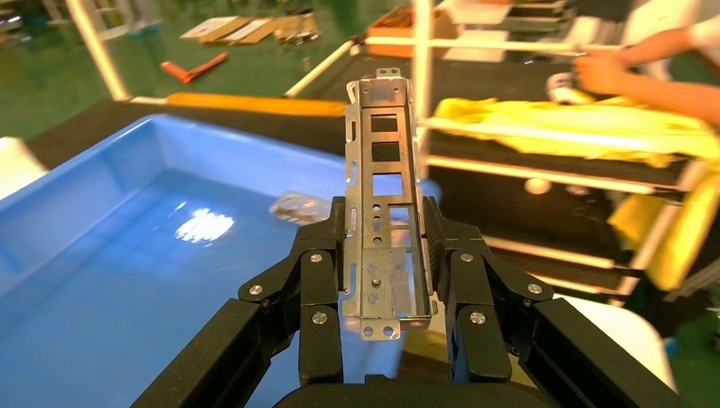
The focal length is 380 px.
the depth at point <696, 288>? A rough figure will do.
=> 3 feet
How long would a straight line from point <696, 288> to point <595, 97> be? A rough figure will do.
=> 2 feet
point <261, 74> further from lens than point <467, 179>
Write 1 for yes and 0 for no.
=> 1
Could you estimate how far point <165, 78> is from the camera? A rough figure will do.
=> 13 feet
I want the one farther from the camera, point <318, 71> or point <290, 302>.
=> point <318, 71>
